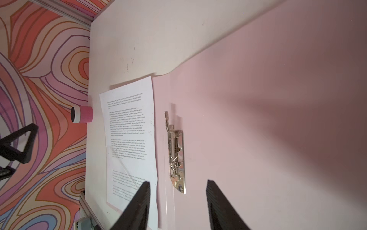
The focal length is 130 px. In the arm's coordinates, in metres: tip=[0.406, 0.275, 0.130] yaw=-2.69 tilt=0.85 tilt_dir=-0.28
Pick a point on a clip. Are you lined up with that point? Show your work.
Clip: at (176, 155)
Going straight down, the gripper lands at: (226, 156)
Gap right in the picture ≈ -0.092 m
Gap up in the picture ≈ -0.012 m
Picture right, in the arm's axes = (cos(yaw), sin(yaw)) = (cos(-2.69), sin(-2.69)) = (-0.900, -0.436)
Picture up, in the arm's axes = (-sin(yaw), cos(yaw)) = (0.436, -0.900)
Move = gap right × picture right + gap up × picture up = -0.092 × (-0.900, -0.436) + (-0.012) × (0.436, -0.900) = (0.078, 0.051) m
New position = tip + move = (0.406, 0.275) + (0.078, 0.051) = (0.484, 0.326) m
Length of the move = √(0.078² + 0.051²) = 0.093 m
Lined up (within 0.02 m)? 0.093 ≥ 0.02, so no
